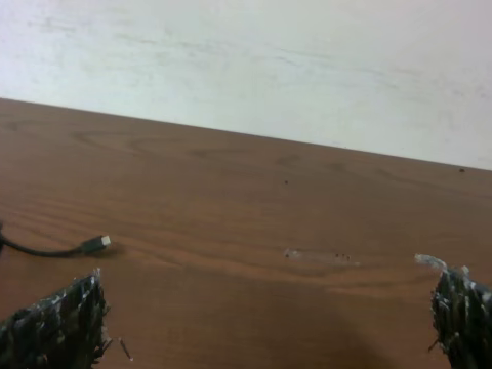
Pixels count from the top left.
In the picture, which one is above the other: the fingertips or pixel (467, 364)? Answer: The fingertips.
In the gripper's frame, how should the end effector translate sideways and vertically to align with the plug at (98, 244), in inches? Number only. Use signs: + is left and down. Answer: [6.2, 4.5]
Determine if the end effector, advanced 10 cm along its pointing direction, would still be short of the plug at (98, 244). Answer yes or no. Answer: Yes.
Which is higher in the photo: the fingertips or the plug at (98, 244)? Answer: The plug at (98, 244).
